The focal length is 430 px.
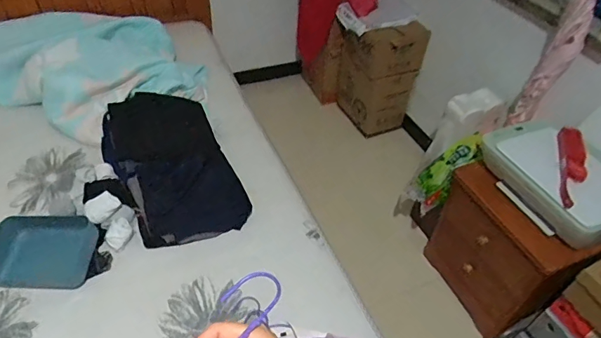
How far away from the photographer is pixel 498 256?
4.377 feet

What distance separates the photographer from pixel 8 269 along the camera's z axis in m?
1.082

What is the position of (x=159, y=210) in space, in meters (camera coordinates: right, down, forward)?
(-0.394, 0.117, 1.203)

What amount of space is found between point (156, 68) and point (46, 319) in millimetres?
874

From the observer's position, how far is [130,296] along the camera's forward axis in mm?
1062

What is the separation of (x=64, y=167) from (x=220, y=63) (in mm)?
741

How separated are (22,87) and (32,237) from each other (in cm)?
63.2

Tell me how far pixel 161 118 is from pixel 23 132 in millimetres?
475

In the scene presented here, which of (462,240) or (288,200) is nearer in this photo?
(288,200)

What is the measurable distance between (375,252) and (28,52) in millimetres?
1567

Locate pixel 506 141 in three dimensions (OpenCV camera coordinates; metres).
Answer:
(0.597, -0.080, 1.246)

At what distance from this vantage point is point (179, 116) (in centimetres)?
144.7

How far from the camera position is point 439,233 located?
156.5cm

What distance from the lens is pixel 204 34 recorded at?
1953mm

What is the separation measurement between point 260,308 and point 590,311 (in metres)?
0.832

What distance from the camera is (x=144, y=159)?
1.348 meters

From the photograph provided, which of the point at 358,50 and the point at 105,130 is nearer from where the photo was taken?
the point at 105,130

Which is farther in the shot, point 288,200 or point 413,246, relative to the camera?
point 413,246

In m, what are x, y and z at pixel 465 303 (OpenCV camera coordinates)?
(0.585, 0.478, 1.523)

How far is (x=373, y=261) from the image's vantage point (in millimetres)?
1872

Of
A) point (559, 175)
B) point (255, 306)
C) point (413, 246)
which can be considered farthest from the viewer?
point (413, 246)

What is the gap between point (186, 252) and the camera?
1.155 metres

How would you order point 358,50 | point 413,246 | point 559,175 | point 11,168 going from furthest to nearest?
point 358,50 → point 413,246 → point 11,168 → point 559,175
